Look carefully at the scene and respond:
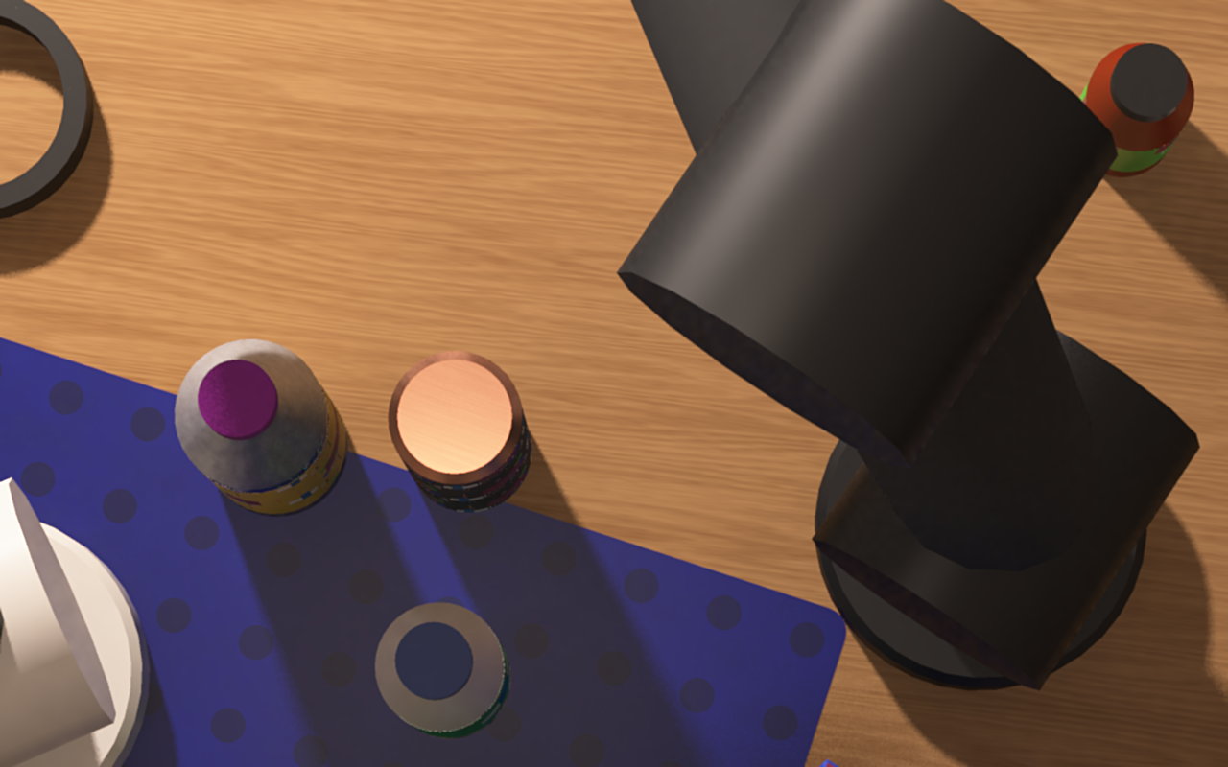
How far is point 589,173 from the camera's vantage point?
188.3 cm

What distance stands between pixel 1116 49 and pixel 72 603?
481 millimetres

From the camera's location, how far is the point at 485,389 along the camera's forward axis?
1737mm

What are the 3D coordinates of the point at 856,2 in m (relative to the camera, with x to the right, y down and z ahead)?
(0.071, -0.111, 1.289)

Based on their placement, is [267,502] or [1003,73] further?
[267,502]

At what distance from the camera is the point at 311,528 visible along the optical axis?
6.123 feet

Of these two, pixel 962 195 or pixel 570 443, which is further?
pixel 570 443

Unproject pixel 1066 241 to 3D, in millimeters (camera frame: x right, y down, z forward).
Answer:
(192, -61, 1877)

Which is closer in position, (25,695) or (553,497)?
(25,695)

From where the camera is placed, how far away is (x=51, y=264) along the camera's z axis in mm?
1881

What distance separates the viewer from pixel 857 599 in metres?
1.825

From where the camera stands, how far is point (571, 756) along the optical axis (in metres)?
1.854

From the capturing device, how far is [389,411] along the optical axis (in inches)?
68.51

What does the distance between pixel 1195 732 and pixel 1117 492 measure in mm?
225

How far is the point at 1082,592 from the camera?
167.1 centimetres

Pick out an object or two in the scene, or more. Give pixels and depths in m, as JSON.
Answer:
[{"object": "can", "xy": [460, 430], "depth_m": 1.736}]

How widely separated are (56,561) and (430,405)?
0.529 feet

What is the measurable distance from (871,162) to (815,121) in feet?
0.071
